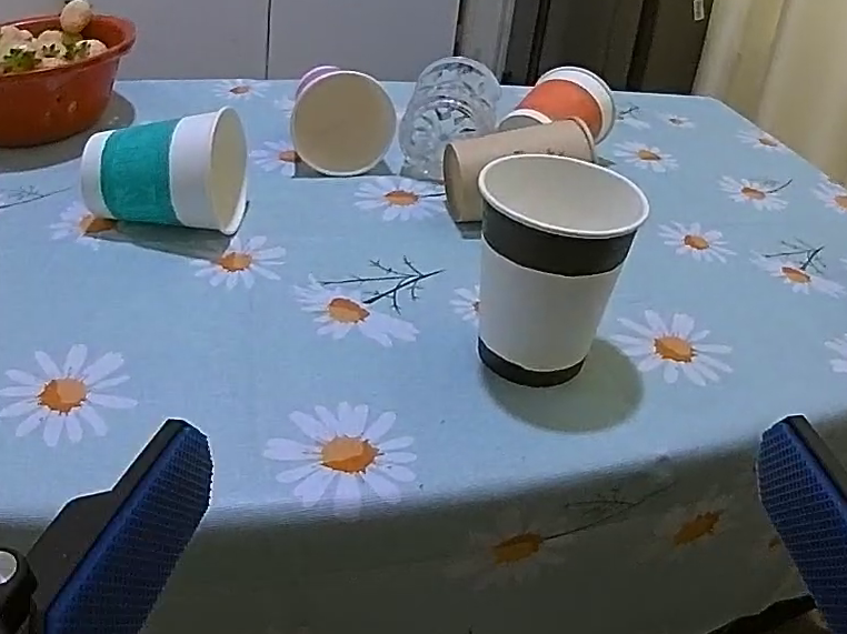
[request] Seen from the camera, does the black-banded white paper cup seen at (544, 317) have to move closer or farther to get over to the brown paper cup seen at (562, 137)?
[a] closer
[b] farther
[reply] b
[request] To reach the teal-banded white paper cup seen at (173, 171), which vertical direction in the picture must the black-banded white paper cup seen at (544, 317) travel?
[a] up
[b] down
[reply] a
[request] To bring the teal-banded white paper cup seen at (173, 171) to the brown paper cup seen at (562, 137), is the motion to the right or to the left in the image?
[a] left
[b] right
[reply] b
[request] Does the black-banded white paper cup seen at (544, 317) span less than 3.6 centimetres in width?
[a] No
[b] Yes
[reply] a
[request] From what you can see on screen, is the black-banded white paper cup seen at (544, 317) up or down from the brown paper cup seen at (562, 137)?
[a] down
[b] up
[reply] a
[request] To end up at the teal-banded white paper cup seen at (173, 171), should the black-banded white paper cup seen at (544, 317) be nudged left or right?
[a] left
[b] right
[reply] a
